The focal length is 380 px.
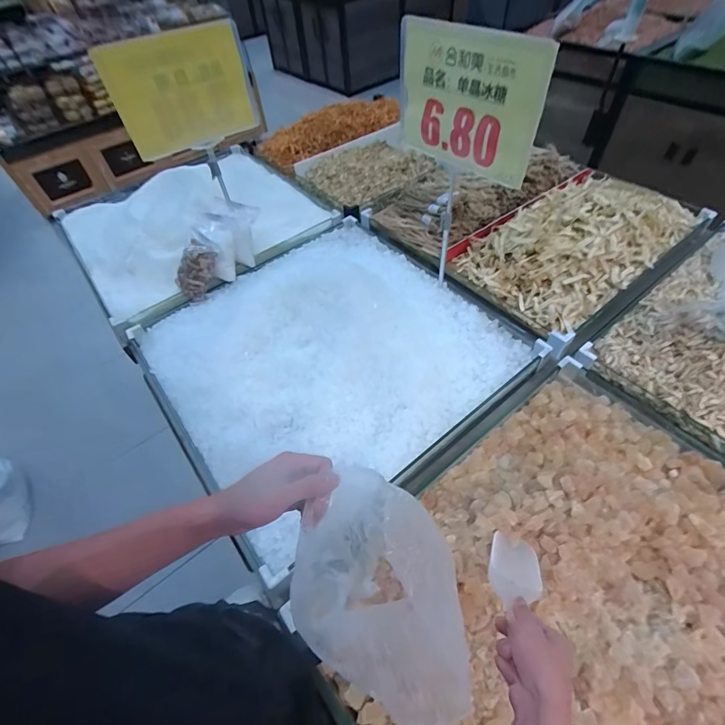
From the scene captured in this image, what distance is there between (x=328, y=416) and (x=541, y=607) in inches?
19.33

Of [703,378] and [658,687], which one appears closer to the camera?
[658,687]

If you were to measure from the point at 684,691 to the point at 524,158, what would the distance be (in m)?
0.808

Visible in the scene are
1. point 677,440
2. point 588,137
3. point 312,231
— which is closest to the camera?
point 677,440

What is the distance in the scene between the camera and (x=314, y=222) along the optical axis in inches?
48.83

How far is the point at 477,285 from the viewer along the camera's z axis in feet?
3.420

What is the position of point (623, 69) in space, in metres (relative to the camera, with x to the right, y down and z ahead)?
(1.287, -1.446, 1.877)

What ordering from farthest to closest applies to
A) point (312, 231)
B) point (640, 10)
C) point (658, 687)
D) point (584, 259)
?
point (640, 10) → point (312, 231) → point (584, 259) → point (658, 687)

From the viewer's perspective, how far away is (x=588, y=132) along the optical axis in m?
2.115

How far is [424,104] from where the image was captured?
74.4 centimetres

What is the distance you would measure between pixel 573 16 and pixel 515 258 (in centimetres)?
200.7

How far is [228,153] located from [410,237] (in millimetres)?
987

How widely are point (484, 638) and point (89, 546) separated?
1.838 feet

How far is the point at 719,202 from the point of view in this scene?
6.132 feet

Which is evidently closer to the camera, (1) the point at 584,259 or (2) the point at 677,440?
(2) the point at 677,440

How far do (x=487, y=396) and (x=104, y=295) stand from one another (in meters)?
1.059

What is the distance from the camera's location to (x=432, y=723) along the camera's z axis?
0.316 meters

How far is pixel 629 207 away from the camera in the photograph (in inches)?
39.93

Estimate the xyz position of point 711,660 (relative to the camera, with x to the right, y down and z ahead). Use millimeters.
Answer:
(466, 397, 507)

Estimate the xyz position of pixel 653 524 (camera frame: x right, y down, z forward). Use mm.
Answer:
(465, 259, 608)

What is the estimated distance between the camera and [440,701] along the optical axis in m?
0.327

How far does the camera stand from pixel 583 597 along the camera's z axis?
57.5cm

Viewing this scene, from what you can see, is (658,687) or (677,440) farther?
(677,440)
